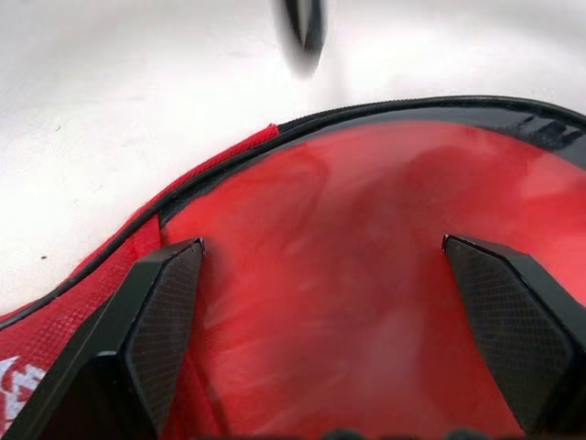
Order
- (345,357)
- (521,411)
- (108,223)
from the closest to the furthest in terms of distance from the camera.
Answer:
(521,411), (345,357), (108,223)

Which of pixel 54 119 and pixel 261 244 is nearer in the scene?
pixel 261 244

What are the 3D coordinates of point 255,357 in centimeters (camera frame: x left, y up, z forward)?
(0.8, -3.5, 9.1)

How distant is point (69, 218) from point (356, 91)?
115 millimetres

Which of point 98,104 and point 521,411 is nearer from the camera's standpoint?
point 521,411

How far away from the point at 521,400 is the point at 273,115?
0.116 m

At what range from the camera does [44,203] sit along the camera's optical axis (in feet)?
0.398

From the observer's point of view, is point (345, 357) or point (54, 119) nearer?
point (345, 357)

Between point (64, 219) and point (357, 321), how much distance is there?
0.099 m

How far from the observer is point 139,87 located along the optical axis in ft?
0.484

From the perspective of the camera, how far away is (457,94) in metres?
0.146

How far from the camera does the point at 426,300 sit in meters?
0.096

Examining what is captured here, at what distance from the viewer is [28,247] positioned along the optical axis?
0.113 meters

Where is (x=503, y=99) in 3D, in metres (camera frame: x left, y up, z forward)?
(-0.081, 0.045, 0.134)

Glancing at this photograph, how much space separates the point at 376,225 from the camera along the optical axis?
109mm

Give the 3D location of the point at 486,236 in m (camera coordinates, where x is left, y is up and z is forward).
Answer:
(-0.059, -0.005, 0.106)

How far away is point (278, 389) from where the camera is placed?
0.087m

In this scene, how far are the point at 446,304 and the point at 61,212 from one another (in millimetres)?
122

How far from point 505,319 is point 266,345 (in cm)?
5.5

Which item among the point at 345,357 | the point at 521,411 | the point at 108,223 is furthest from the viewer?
the point at 108,223

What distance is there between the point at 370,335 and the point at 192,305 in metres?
0.046

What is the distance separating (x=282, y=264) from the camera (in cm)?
10.4

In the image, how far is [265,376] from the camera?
0.089 m
